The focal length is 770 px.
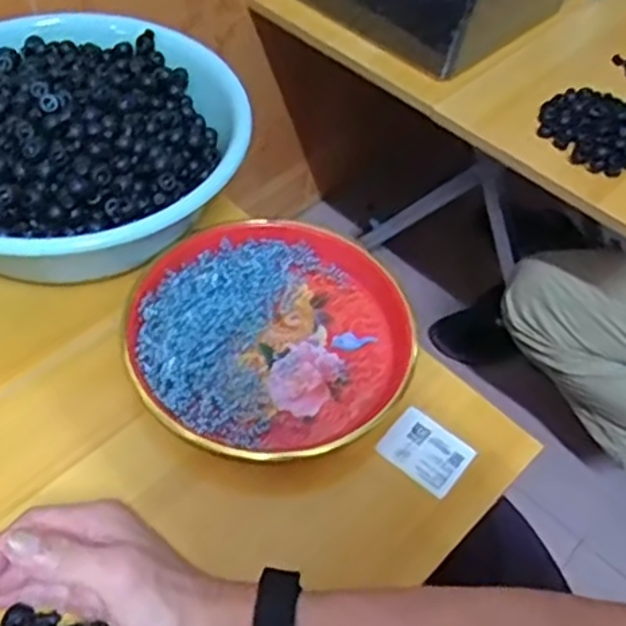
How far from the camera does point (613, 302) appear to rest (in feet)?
2.718

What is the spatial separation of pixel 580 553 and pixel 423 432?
0.558m

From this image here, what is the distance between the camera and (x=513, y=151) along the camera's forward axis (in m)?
0.755

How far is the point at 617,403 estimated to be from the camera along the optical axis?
2.879 feet

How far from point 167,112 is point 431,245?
651 millimetres

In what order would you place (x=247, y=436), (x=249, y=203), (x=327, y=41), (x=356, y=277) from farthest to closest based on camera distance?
(x=249, y=203) > (x=327, y=41) > (x=356, y=277) > (x=247, y=436)

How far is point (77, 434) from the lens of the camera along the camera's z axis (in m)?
0.545

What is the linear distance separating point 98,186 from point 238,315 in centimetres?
14.4

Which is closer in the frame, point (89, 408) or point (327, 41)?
point (89, 408)

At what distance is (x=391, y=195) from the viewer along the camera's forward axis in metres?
1.183

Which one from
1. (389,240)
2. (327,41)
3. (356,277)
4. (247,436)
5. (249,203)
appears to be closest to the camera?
(247,436)

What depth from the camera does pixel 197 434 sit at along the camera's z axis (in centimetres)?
53.2

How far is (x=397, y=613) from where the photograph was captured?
0.410 meters

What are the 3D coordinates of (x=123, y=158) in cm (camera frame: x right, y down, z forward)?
(-14.8, -12.1, 58.9)

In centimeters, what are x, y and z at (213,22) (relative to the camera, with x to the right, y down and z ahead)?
(-11.7, -34.1, 87.7)

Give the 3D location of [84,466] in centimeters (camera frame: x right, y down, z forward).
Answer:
(-15.9, 10.6, 53.4)

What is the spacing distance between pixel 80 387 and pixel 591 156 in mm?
513

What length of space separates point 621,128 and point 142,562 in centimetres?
59.7

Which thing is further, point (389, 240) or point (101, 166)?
point (389, 240)

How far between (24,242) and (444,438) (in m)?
0.331

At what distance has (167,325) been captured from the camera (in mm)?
570

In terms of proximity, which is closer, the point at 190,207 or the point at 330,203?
the point at 190,207

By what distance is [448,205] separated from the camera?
1.119 metres
